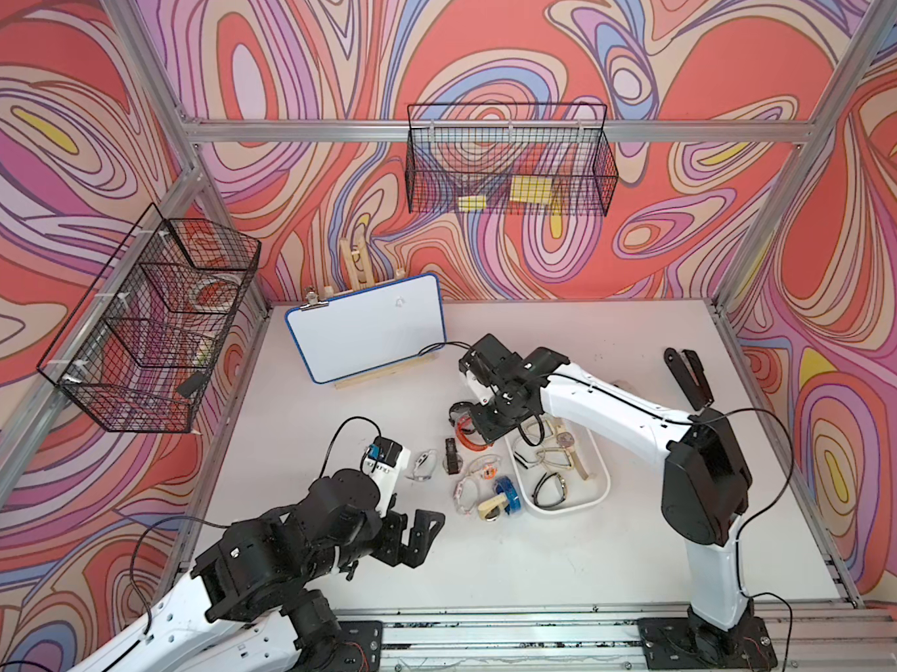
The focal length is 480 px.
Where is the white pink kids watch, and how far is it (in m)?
(464, 493), 0.905 m
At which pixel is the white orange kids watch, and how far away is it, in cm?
(490, 472), 91.9 cm
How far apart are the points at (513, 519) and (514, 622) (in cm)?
16.1
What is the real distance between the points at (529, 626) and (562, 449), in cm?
31.3
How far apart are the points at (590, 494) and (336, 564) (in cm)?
53.3
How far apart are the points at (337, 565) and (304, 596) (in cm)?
19.9
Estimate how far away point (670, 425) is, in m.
0.527
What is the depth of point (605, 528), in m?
0.872
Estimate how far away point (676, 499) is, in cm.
51.8
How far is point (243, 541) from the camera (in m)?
0.473
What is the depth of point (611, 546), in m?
0.855
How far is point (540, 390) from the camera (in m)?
0.619
